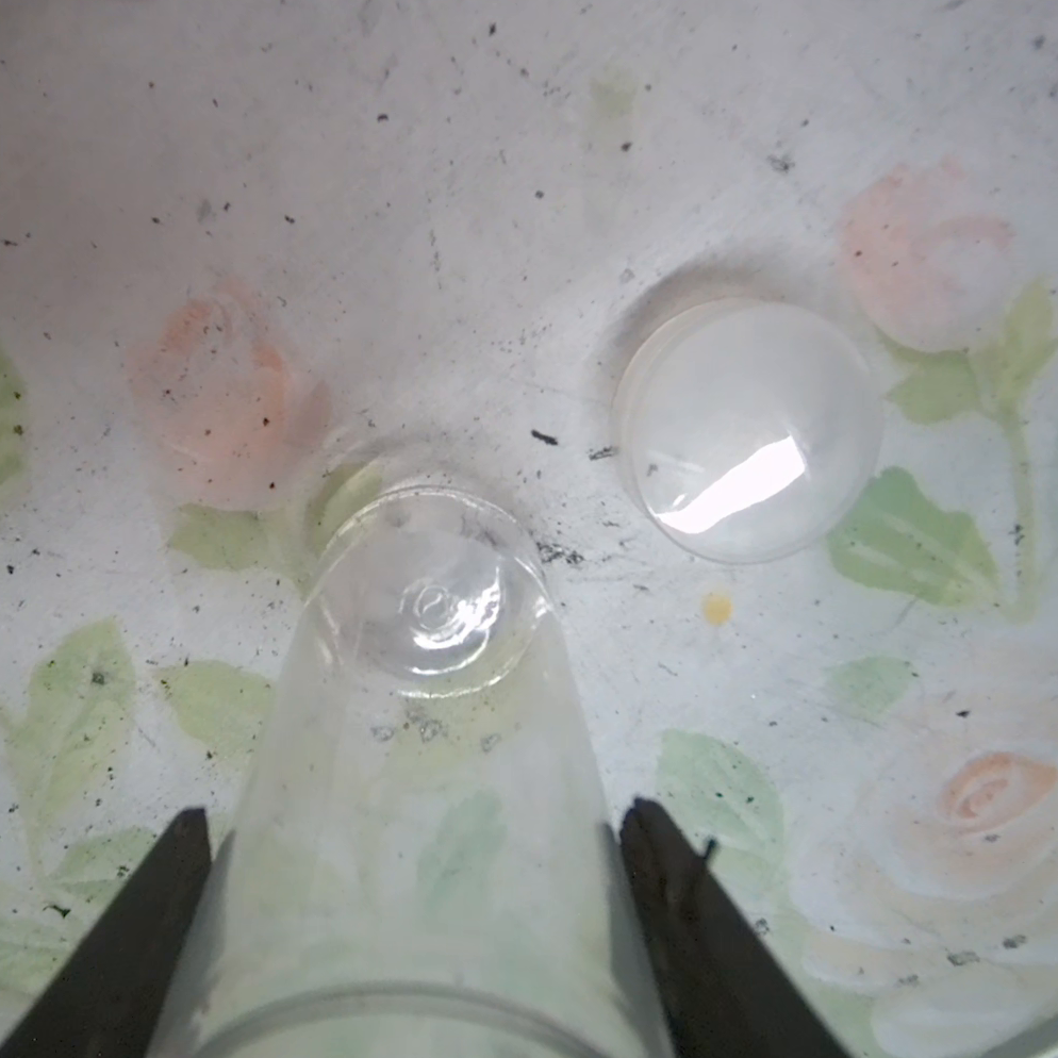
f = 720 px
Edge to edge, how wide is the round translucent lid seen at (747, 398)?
approximately 2.5 inches
